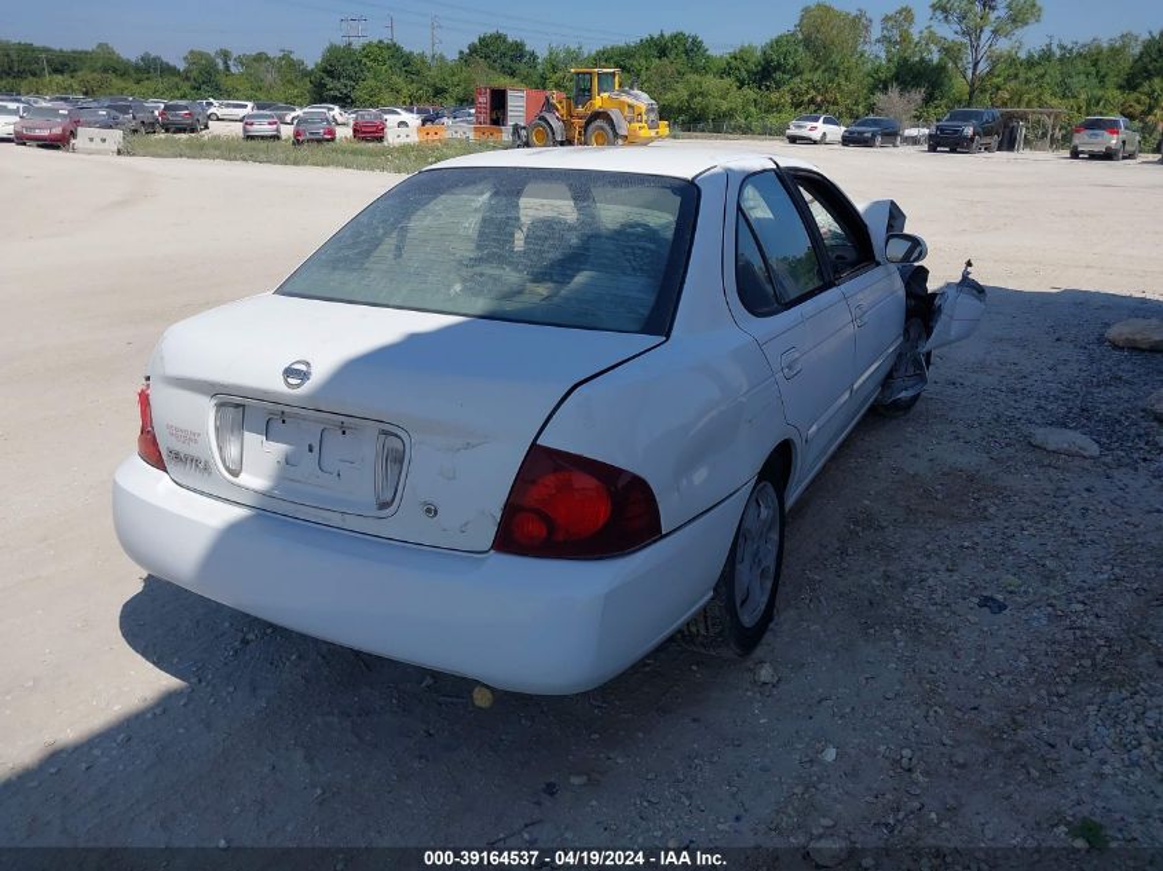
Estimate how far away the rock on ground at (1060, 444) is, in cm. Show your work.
Edge pixels: (1030, 435), (1100, 448)
Real span ≈ 38.6 cm
Apparent span = √((1100 − 1030)² + (448 − 435)²) = 71 px
Focal length ≈ 960 px
Distance = focal length × real span ÷ apparent span = 960 × 38.6 ÷ 71 = 521.9 cm
